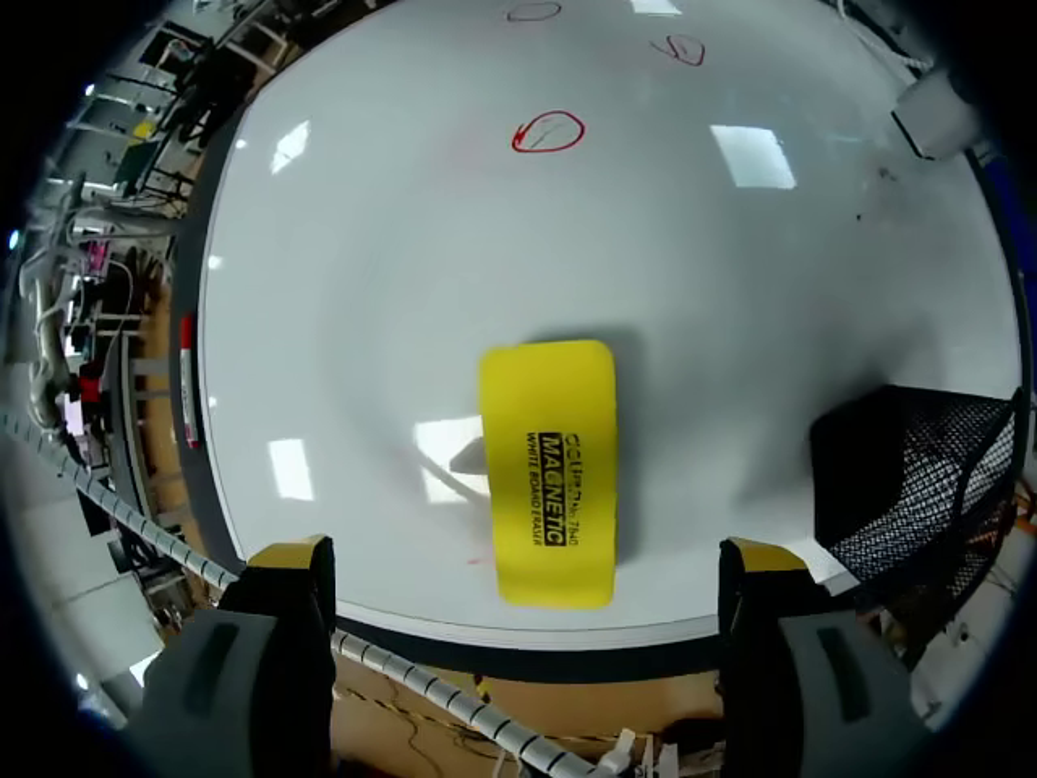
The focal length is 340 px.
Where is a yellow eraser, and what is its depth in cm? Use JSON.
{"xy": [545, 393], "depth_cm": 11.8}
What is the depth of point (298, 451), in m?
0.183
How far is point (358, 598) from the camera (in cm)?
18.6
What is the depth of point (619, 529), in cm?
14.4
